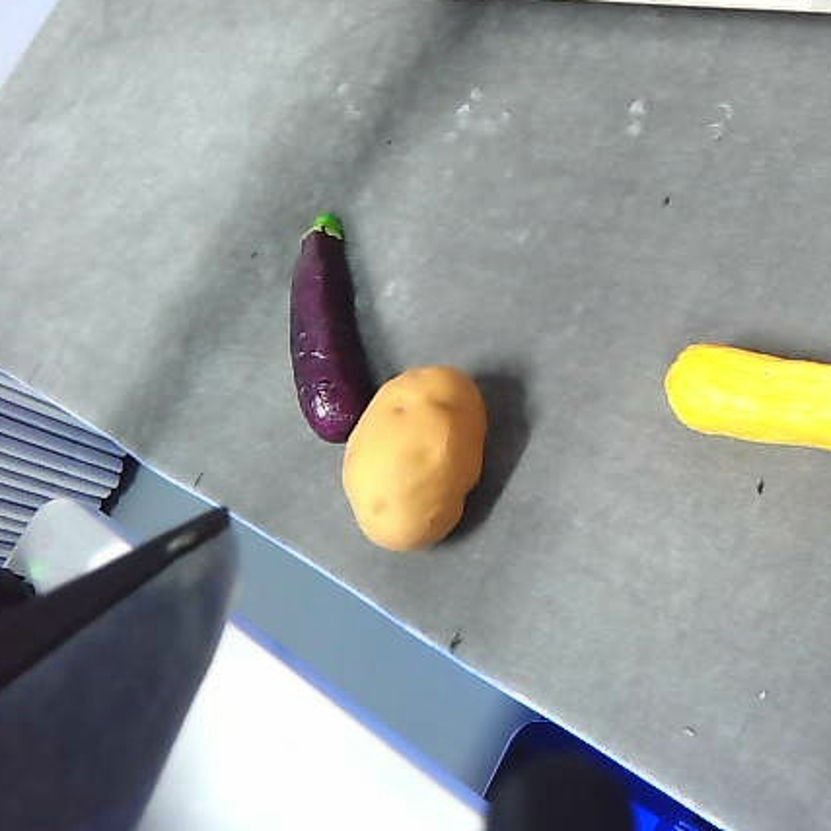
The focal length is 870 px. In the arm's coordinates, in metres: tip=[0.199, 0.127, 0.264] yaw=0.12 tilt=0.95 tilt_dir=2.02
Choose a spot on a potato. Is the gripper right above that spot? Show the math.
Potato: at (417, 454)
Spot straight below the gripper: (813, 727)
Gap right in the picture ≈ -0.157 m
Gap up in the picture ≈ 0.120 m
Picture right, in the arm's axes = (cos(yaw), sin(yaw)) = (cos(0.12), sin(0.12)) = (0.993, 0.120)
Picture up, in the arm's axes = (-sin(yaw), cos(yaw)) = (-0.120, 0.993)
Move = gap right × picture right + gap up × picture up = -0.157 × (0.993, 0.120) + 0.120 × (-0.120, 0.993) = (-0.170, 0.100) m
Goal = tip + move = (0.199, 0.127) + (-0.170, 0.100) = (0.029, 0.227) m
Length of the move = √((-0.170)² + 0.100²) = 0.197 m
Lined up (within 0.02 m)? 0.197 ≥ 0.02, so no
